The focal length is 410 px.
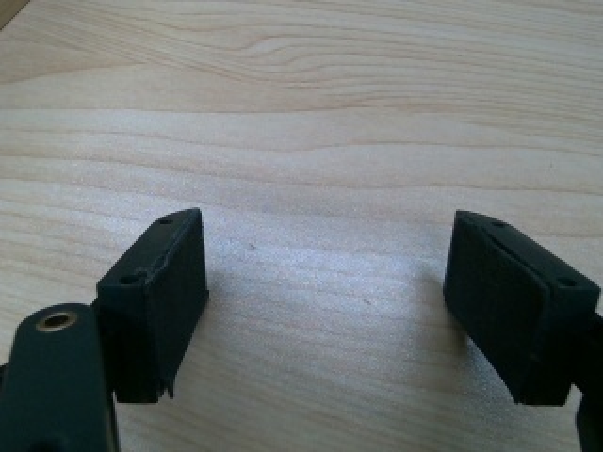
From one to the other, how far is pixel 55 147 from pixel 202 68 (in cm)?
5.6

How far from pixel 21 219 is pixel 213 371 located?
0.236ft

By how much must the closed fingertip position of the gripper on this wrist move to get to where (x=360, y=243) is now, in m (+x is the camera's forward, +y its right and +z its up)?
(0.001, 0.010, 0.001)

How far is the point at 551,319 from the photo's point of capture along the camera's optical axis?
6.5 centimetres

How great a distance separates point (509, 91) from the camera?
0.144m

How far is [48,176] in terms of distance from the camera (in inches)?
4.79

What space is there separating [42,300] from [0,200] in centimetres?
3.7

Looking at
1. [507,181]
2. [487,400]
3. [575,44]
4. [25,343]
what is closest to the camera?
[25,343]

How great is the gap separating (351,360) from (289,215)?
0.141 feet

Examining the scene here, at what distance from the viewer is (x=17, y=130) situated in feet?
0.427

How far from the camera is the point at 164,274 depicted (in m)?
0.069

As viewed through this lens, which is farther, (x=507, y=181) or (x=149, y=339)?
(x=507, y=181)

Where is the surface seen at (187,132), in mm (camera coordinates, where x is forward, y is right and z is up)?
(131, -37, 30)

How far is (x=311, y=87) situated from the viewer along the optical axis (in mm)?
142

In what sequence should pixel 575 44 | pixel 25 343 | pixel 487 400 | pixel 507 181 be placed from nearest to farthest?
pixel 25 343, pixel 487 400, pixel 507 181, pixel 575 44

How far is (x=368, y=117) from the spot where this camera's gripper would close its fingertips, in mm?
51

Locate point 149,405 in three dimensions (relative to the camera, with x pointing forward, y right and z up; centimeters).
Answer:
(9.2, -3.4, -4.1)

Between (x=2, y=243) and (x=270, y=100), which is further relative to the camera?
(x=270, y=100)

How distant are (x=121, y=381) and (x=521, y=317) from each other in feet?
0.221

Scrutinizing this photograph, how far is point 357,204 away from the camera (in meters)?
0.120

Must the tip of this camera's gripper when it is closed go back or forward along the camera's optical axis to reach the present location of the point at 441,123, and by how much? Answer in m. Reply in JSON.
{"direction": "forward", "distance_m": 0.023}

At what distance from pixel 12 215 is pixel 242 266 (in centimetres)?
6.9

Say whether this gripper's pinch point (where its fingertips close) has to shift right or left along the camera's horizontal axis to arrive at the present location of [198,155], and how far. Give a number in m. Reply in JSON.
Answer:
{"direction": "left", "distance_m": 0.038}

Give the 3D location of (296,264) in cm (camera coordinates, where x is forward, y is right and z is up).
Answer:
(11.0, -0.1, -1.0)

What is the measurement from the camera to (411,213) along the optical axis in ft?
0.390

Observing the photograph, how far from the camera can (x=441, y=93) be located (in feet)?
0.467

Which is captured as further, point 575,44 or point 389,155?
point 575,44
